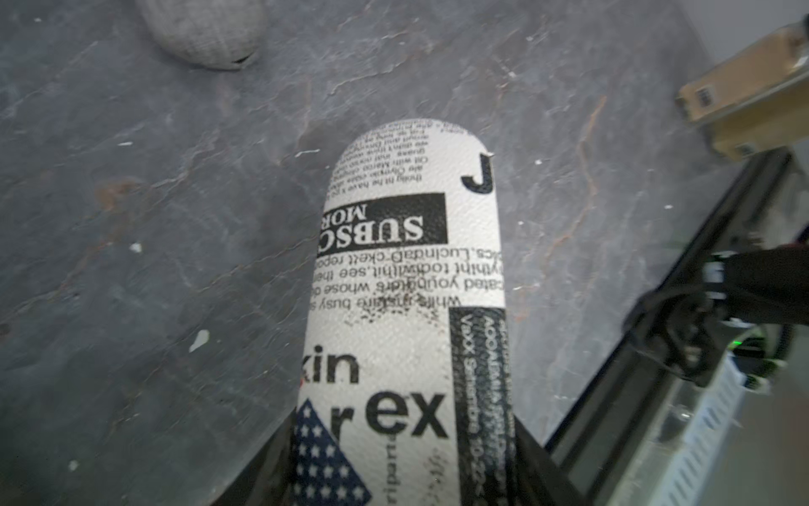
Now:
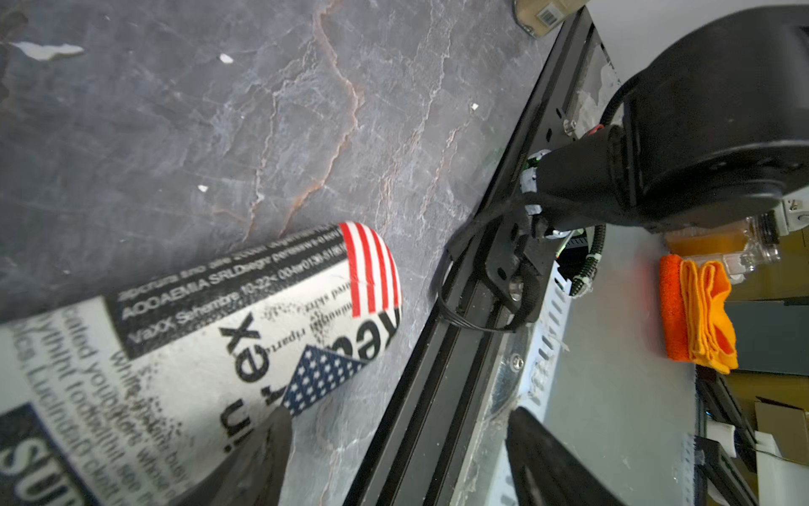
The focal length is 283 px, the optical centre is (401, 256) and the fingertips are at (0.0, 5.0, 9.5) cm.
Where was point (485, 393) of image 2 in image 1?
[652, 421]
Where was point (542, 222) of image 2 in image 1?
[723, 307]
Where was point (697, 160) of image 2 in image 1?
out of view
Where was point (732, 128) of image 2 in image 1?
out of view
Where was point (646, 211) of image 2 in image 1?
out of view
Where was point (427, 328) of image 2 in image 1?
[616, 350]
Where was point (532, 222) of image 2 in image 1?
[712, 304]
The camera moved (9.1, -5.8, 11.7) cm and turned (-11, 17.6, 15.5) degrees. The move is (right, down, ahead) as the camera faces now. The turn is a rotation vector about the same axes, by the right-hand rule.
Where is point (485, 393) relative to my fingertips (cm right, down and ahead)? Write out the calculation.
Match in image 1: (652, 421)
Lens distortion: small
With the camera's turn undone = (652, 421) rotated by (11, -17.6, -15.5) degrees = (537, 288)
Parallax in y = 288 - 393 = -105 px
Pixels from centre = 288 - 256 = 32 px
Depth = (focal length × move down - pixels from centre × move ahead) / parallax = (283 × (-5.8) - 32 × 11.7) / (-105) = (-1641.4 - 374.4) / (-105) = -2015.8 / (-105) = 19.2 cm
Right of the camera ≈ 5.6 cm
Down from the camera ≈ 8.7 cm
From the fingertips = (right, down, depth) - fingertips = (5.6, 8.7, 19.2) - (0.0, 5.0, 9.5) = (5.6, 3.7, 9.7) cm
If I closed now, would that point be between the fingertips? no
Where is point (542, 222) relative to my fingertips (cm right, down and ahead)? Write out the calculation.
Match in image 1: (723, 307)
Lens distortion: small, but non-square pixels can throw off triangulation
Depth ≈ 22.5 cm
Right of the camera ≈ 11.2 cm
Down from the camera ≈ -2.5 cm
From the fingertips = (right, down, depth) - fingertips = (11.2, -2.5, 22.5) - (0.0, 5.0, 9.5) = (11.2, -7.5, 13.0) cm
If I closed now, would that point be between the fingertips? no
